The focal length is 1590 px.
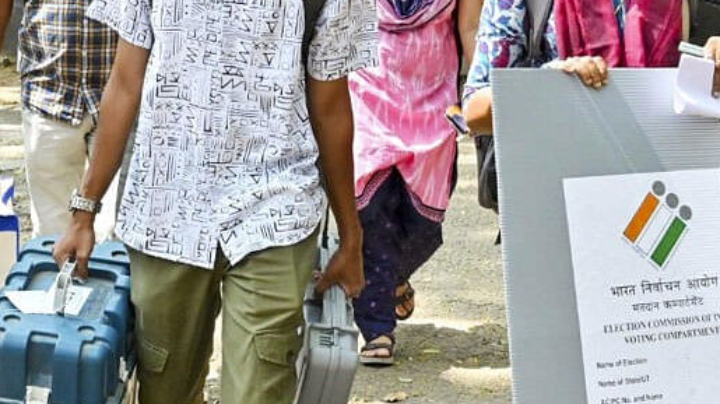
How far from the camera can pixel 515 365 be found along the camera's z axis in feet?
10.0

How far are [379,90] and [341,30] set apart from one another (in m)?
2.05

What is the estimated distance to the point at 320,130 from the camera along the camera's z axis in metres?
3.39

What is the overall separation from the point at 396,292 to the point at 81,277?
2268mm

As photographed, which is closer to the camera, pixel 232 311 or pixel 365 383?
pixel 232 311

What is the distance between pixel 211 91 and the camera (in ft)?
10.7

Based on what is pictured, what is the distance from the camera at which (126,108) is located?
3347mm

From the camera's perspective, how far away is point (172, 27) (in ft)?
10.7

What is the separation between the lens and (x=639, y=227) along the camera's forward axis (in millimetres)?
3110

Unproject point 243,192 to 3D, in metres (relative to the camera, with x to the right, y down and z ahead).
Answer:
(-0.24, -0.02, 3.29)

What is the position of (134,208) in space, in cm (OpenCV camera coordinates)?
(-47, 2, 335)

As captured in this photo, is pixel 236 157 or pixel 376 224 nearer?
pixel 236 157

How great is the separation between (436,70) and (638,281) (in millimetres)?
2414

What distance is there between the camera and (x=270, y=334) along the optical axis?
326 centimetres

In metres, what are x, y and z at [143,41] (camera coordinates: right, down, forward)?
(-0.45, -0.34, 3.31)

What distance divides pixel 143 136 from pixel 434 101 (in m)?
2.19

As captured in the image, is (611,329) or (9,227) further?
(9,227)

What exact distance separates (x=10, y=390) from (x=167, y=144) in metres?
0.60

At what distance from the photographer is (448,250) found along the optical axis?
7287mm

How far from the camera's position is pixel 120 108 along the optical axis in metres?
3.35

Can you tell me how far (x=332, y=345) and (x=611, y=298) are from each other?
24.7 inches
